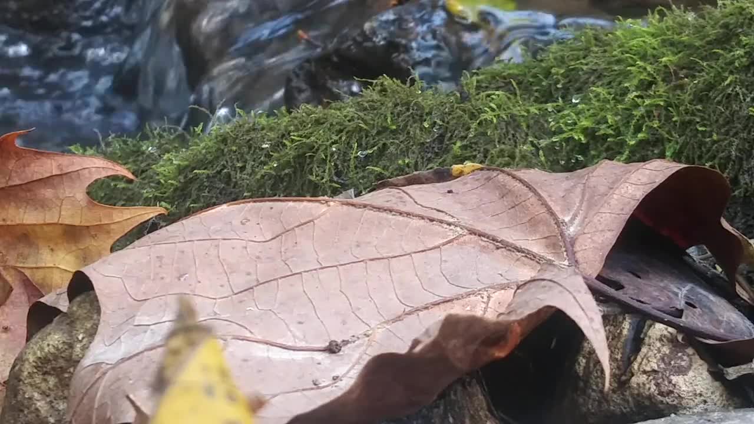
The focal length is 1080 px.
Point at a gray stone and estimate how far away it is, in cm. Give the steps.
Pixel: (645, 380)
Opposite edges: (568, 383), (734, 383)
Span in pixels = 734 - 568 = 166 px
Actual span ~ 5.2 cm
Distance from the camera = focal length * actual span / span in pixels = 1080 * 5.2 / 166 = 33.8 cm
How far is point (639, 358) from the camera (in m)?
0.342
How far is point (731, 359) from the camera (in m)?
0.335
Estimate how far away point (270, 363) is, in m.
0.291
